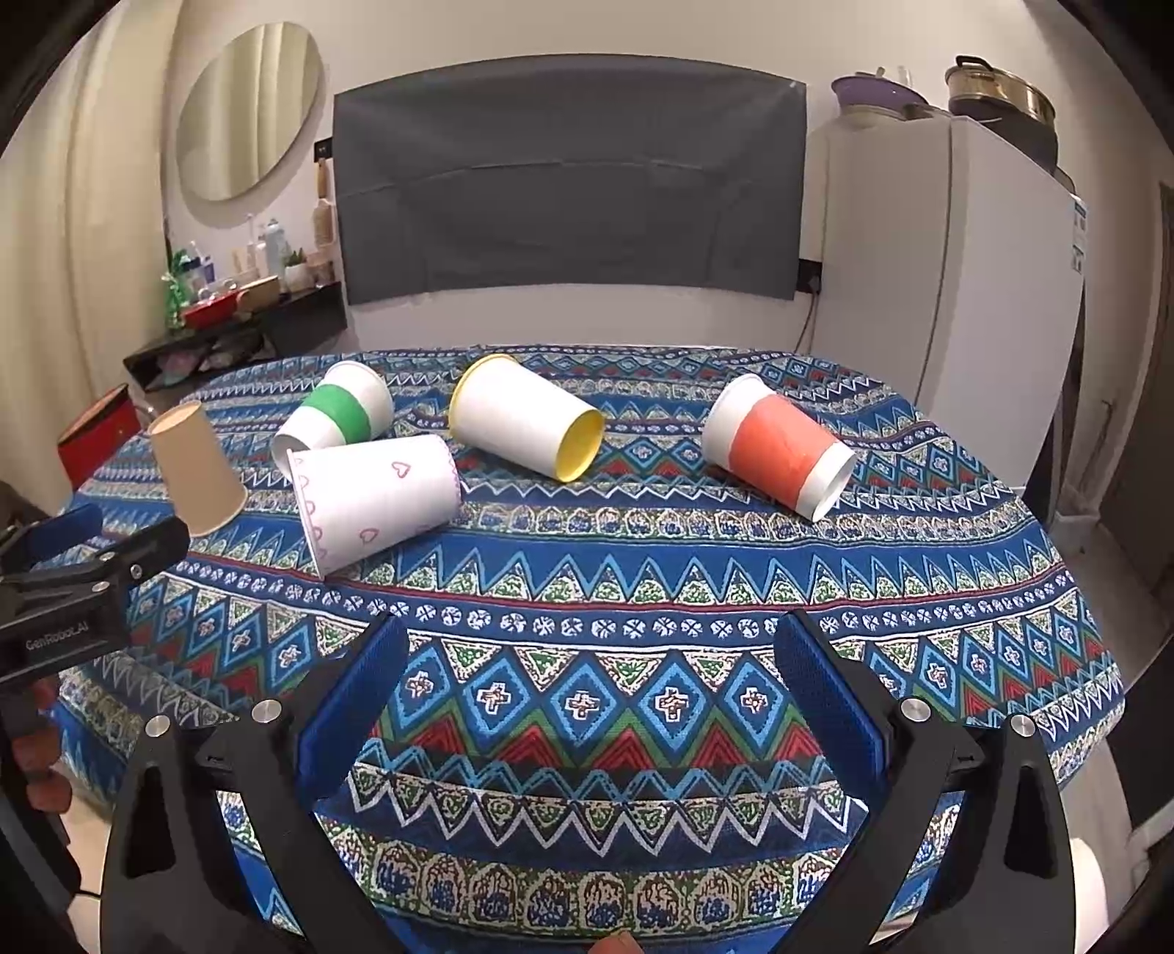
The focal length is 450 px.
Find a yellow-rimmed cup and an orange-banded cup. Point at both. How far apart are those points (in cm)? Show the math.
Yellow-rimmed cup: at (507, 412), depth ≈ 29.0 cm
Orange-banded cup: at (756, 435), depth ≈ 26.6 cm
Offset across the image ≈ 15.8 cm
Depth offset = 29.0 - 26.6 = 2.4 cm
Straight-line distance = √(offset across the image² + depth offset²) = √(15.8² + 2.4²) = 16.0 cm
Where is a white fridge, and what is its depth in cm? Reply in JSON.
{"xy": [939, 293], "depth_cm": 53.6}
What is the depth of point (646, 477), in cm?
31.6
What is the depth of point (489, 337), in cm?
106.5
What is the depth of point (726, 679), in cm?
18.0
